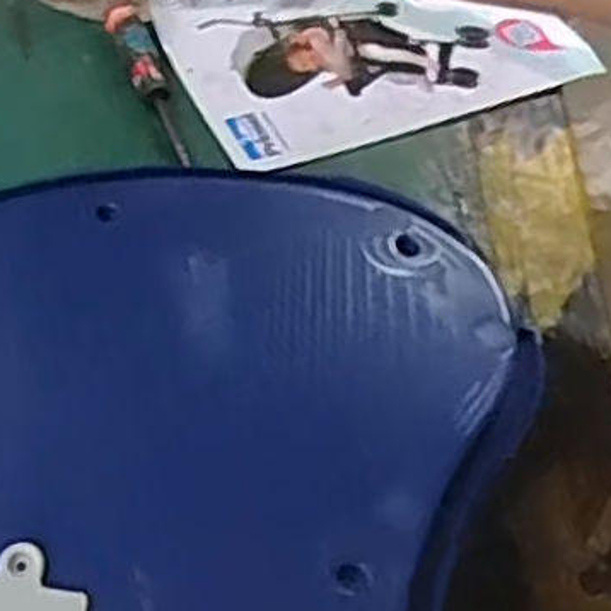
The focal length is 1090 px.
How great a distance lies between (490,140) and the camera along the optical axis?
0.48 metres

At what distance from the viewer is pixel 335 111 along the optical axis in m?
0.48

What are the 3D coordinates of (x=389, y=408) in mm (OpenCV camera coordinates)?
(22, 27, 300)

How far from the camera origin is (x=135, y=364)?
29.4 centimetres

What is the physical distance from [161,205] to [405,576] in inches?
5.03

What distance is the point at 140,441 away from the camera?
280 mm

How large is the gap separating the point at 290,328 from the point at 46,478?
0.265 ft

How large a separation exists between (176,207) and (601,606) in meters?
0.18

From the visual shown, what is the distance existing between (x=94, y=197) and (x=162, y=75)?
14.8 cm

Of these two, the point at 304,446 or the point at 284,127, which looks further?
the point at 284,127

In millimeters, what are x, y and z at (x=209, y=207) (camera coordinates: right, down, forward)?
(-29, -30, 327)

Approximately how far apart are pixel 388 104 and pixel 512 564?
21.1 centimetres

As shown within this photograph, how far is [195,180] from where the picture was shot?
0.33 metres

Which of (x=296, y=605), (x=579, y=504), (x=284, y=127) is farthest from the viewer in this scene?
(x=284, y=127)

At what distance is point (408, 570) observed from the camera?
0.27 metres

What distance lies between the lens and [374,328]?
0.31m

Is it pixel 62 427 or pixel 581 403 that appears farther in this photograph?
pixel 581 403

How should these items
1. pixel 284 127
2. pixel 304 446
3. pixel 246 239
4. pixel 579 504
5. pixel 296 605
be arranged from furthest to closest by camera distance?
1. pixel 284 127
2. pixel 579 504
3. pixel 246 239
4. pixel 304 446
5. pixel 296 605

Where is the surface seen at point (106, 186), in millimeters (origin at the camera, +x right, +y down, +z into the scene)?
(-61, -36, 329)

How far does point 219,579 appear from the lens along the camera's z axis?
263 millimetres

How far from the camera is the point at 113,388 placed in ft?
0.95

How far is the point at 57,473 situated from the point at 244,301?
0.241 feet

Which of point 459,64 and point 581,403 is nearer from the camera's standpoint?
point 581,403
